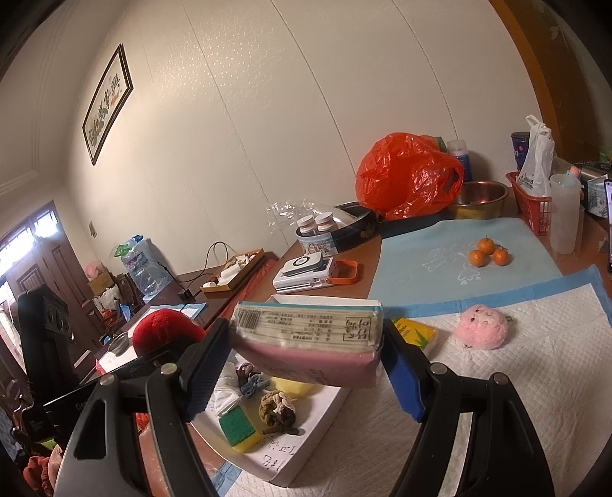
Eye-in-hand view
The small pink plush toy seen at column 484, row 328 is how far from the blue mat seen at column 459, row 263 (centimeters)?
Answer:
21.2 cm.
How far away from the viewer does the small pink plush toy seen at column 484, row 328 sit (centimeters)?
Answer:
21.6 cm.
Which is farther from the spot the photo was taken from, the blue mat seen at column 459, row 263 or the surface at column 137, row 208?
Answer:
The surface at column 137, row 208.
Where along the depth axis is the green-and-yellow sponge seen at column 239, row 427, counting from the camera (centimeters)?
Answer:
23.9 cm.
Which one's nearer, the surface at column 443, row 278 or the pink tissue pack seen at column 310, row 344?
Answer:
The pink tissue pack seen at column 310, row 344.
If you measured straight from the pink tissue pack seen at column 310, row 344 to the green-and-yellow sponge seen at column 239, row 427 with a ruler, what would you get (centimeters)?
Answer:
25.3 cm.
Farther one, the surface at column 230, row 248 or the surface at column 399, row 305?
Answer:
The surface at column 230, row 248.
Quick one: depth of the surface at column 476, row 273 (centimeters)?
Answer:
34.9 cm.
